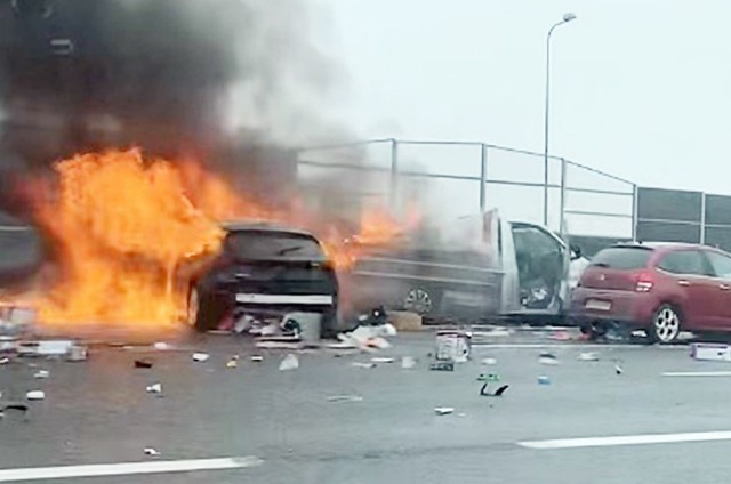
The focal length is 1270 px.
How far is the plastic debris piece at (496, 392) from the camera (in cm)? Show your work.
Endpoints: (480, 388), (505, 390)
True size: about 20.8 cm
Size in the image = sqrt((505 - 480)^2 + (390 - 388)^2) = 25 px
Distance from the camera = focal length * true size / size in the image = 1270 * 20.8 / 25 = 1056.6 cm
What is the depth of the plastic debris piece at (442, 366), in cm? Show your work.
Endpoints: (429, 365), (454, 366)
True size: about 24.0 cm
Size in the image = sqrt((454 - 429)^2 + (366 - 365)^2) = 25 px
Distance from the camera = focal length * true size / size in the image = 1270 * 24.0 / 25 = 1219.2 cm
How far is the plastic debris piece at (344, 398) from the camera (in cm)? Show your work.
Endpoints: (326, 398), (362, 398)
True size: about 27.7 cm
Size in the image = 362 - 326 = 36 px
Distance from the camera = focal length * true size / size in the image = 1270 * 27.7 / 36 = 977.2 cm
